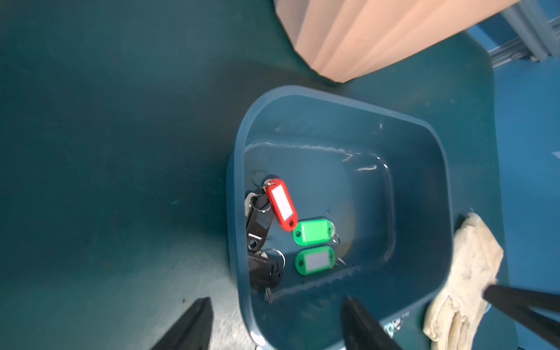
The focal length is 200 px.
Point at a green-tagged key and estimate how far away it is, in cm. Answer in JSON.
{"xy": [316, 259], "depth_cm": 19.4}
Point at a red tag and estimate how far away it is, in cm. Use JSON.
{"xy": [277, 191], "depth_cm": 17.1}
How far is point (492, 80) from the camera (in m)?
0.478
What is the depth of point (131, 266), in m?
0.129
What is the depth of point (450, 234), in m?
0.210
